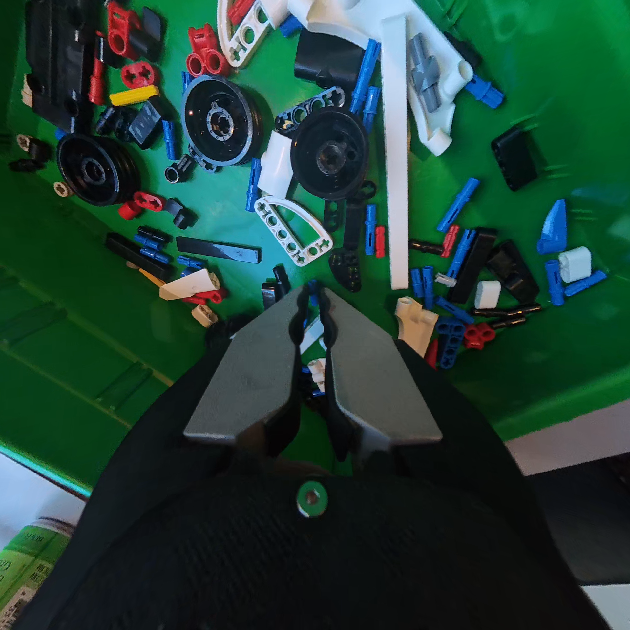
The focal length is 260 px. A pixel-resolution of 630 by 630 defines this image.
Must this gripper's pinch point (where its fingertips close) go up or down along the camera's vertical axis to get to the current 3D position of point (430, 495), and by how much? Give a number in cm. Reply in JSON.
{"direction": "down", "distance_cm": 4.9}

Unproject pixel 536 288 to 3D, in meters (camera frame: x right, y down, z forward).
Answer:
(0.111, -0.013, 0.133)

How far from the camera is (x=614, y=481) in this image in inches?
9.26

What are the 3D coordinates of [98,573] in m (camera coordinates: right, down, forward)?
(-0.034, 0.040, 0.041)

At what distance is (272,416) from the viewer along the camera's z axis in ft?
0.225

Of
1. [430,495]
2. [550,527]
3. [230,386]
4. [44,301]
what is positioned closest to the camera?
[430,495]

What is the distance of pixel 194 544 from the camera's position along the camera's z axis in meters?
0.044

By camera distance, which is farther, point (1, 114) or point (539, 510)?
point (1, 114)

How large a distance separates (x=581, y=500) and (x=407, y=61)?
0.373 m

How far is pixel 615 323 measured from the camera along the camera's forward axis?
11.1cm

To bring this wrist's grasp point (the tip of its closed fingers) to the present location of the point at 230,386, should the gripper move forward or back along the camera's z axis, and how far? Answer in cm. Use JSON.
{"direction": "back", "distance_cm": 7.5}

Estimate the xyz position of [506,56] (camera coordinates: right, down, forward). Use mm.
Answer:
(63, -85, 87)

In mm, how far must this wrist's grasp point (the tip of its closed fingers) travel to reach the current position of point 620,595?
2206

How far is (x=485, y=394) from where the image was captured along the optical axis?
0.133 metres

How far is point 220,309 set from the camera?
172 mm

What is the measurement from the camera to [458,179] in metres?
0.117

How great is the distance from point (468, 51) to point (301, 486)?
14.5 centimetres

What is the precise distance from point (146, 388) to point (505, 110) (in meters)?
0.197

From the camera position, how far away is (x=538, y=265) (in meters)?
0.130

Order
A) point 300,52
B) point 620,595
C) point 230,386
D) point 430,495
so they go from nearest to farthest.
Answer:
point 430,495 < point 230,386 < point 300,52 < point 620,595

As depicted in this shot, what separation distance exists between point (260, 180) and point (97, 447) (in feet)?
0.433

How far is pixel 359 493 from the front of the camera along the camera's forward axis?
5.1cm

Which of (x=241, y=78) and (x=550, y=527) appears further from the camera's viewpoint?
(x=550, y=527)

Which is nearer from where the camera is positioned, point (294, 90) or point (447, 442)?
point (447, 442)

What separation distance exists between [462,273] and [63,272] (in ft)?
0.647

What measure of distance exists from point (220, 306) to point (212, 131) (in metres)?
0.094

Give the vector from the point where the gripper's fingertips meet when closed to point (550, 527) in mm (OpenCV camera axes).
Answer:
(235, 227, 112)
